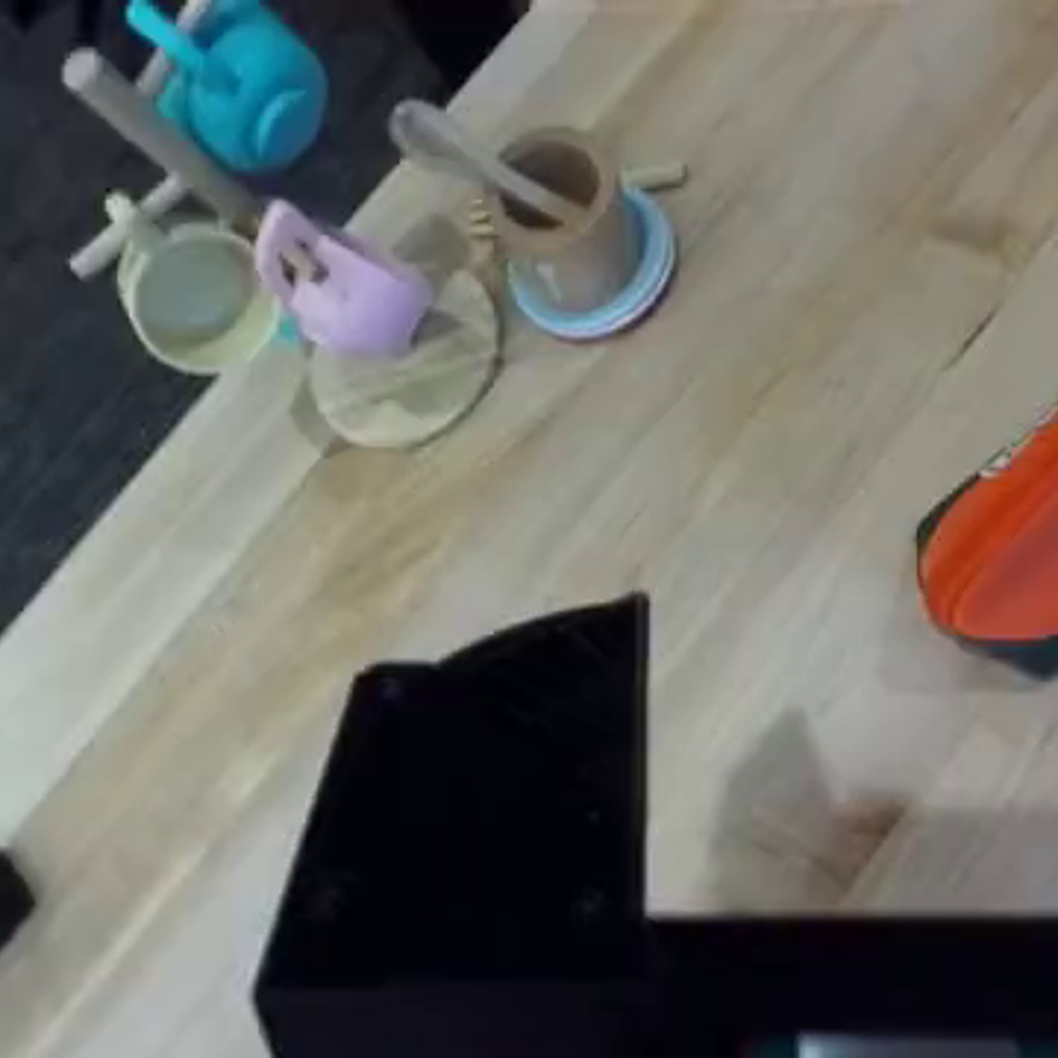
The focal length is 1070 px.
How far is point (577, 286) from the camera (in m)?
0.474
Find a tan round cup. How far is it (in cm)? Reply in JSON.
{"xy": [577, 260], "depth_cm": 45.6}
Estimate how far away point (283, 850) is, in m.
0.466
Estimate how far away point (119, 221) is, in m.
0.382
